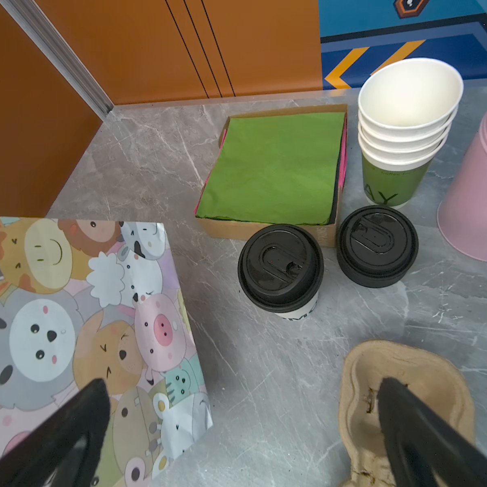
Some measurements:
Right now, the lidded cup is 17.7 cm from the gripper tips.
